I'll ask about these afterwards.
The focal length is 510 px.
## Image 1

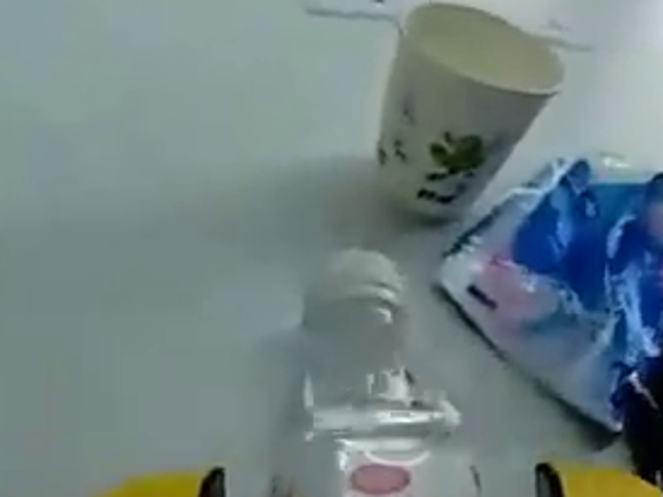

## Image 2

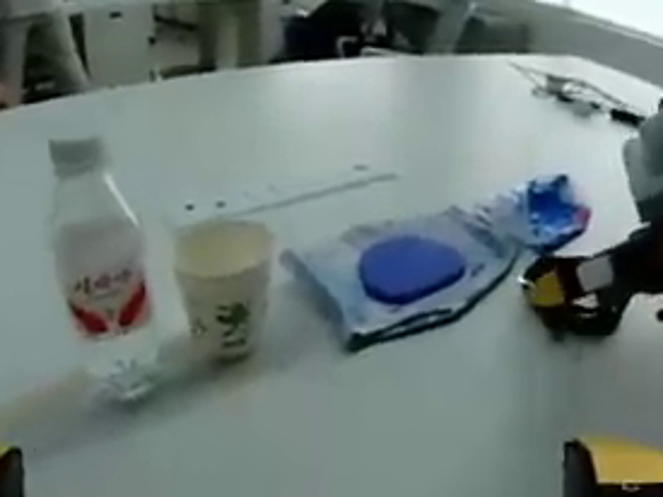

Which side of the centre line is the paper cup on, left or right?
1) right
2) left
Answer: 2
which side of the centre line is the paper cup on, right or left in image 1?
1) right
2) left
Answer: 1
